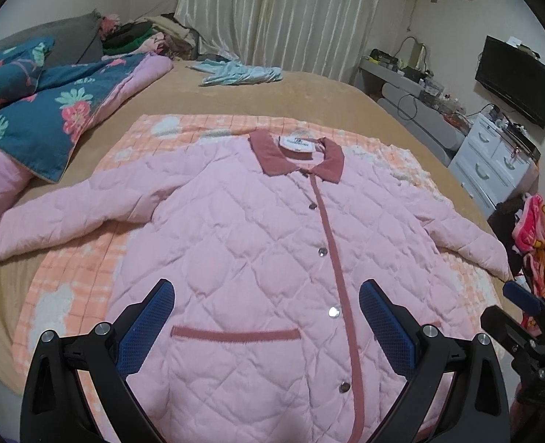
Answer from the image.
Operator: Depth estimate for the spot at x=328, y=188, please.
Robot: around 17.7 in
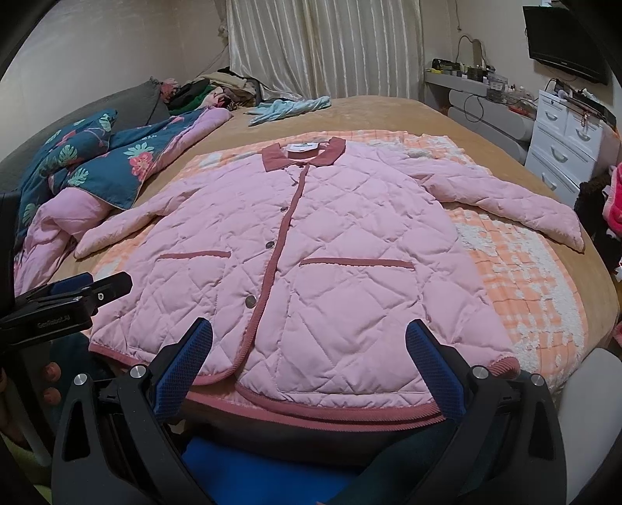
Operator: Depth estimate for the spot at x=405, y=120, please.
Robot: around 35.2 in
